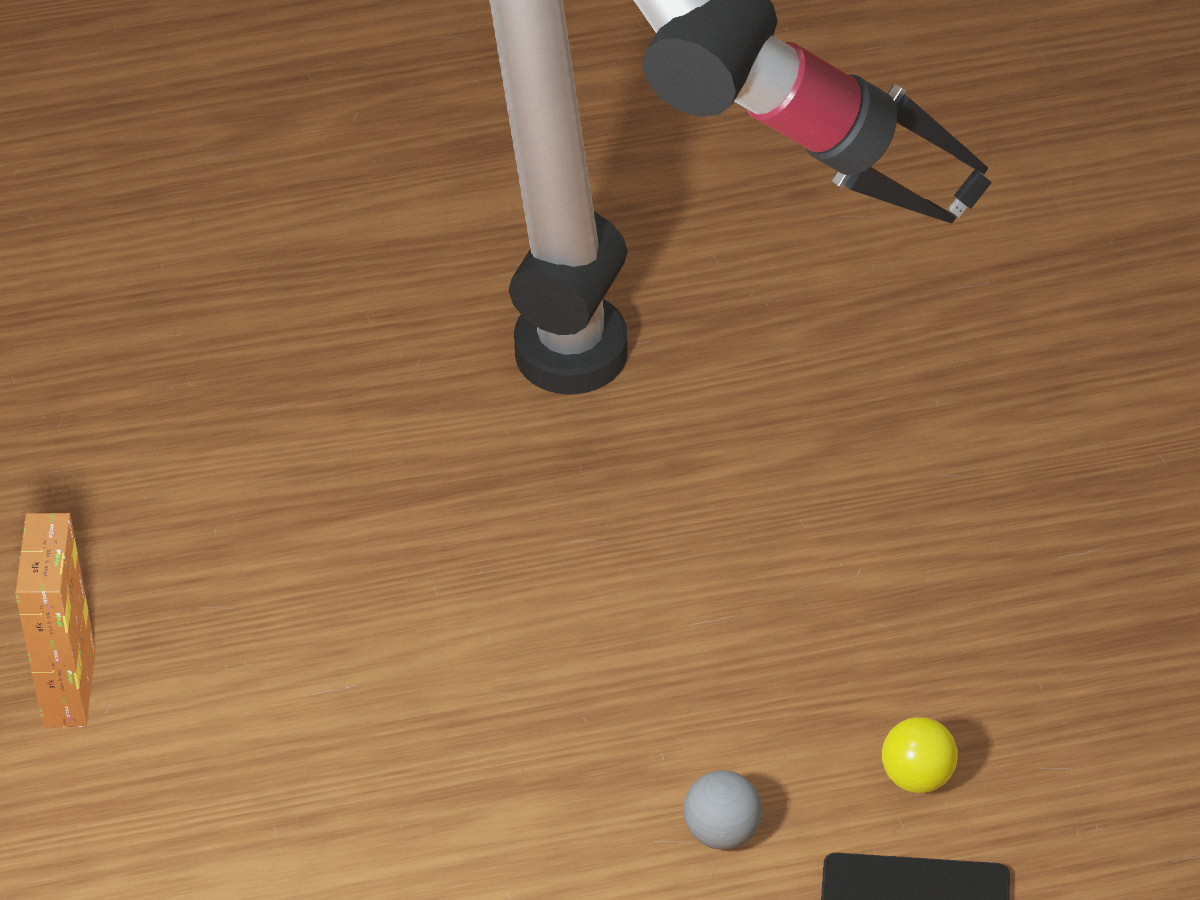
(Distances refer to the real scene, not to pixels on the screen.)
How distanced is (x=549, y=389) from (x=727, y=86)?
62.2 centimetres

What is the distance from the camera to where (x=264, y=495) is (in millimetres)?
3625

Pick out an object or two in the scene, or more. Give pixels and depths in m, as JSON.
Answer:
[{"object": "USB stick", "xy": [969, 193], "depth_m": 3.341}, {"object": "ball", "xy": [722, 810], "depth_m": 3.311}]

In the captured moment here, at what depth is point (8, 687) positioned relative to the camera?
3486 millimetres

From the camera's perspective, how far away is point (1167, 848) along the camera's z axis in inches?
131.89

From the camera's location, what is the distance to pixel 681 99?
3169 mm

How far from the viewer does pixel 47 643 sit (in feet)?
11.041

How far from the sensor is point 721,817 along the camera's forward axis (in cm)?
331.1

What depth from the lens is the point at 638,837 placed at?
11.050 ft

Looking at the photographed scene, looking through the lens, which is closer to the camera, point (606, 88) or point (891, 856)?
point (891, 856)

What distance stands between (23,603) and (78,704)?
144mm

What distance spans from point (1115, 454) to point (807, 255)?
1.233 feet

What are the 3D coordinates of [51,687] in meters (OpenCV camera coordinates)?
(-0.473, 0.205, 3.412)

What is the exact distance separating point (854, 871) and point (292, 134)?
103.7 centimetres

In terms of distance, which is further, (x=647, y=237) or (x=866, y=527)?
(x=647, y=237)

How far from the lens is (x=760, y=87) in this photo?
3.177 metres

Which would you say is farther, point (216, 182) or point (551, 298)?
point (216, 182)

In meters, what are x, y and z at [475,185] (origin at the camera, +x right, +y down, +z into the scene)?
(-0.122, -0.259, 3.880)
